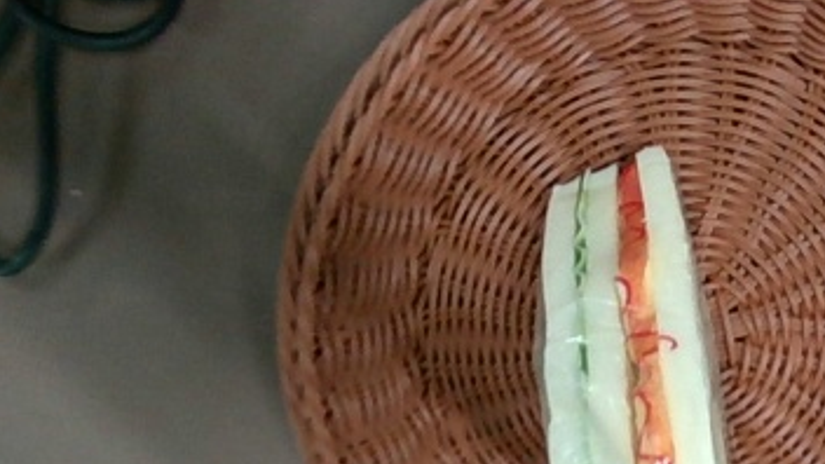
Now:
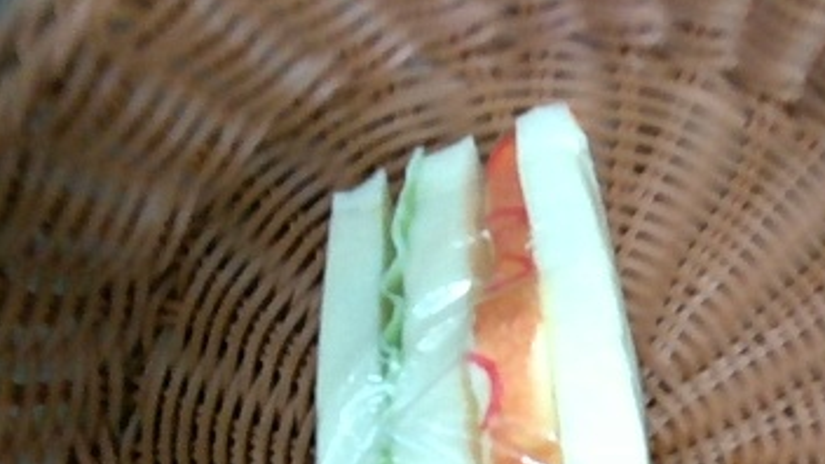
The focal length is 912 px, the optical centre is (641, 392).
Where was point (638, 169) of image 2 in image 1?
[735, 124]
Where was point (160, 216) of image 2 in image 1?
[439, 167]
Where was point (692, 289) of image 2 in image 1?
[771, 200]
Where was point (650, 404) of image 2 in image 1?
[745, 276]
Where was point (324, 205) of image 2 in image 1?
[537, 155]
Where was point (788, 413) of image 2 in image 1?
out of view
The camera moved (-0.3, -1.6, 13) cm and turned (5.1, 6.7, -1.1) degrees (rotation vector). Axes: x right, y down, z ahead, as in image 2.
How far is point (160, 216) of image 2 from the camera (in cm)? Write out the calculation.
Match in image 1: (439, 167)
Lens distortion: small
Without the rotation = (439, 167) rotated by (-5.1, -6.7, 1.1) degrees = (332, 241)
Shift in x = 332 − 160 = 172 px
Pixels from centre = 332 − 641 = -309 px
Depth = (focal length × move right − pixels from centre × move ahead) ÷ shift = (912 × (-0.3) − (-309) × 13) ÷ 172 = (-273.6 − (-4017)) ÷ 172 = 3743.4 ÷ 172 = 21.8 cm
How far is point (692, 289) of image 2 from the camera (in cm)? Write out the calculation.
Match in image 1: (771, 200)
Lens distortion: small
Without the rotation = (771, 200) rotated by (-5.1, -6.7, 1.1) degrees = (665, 286)
Shift in x = 665 − 692 = -27 px
Pixels from centre = 665 − 641 = 24 px
Depth = (focal length × move right − pixels from centre × move ahead) ÷ shift = (912 × (-0.3) − 24 × 13) ÷ (-27) = (-273.6 − 312) ÷ (-27) = -585.6 ÷ (-27) = 21.7 cm
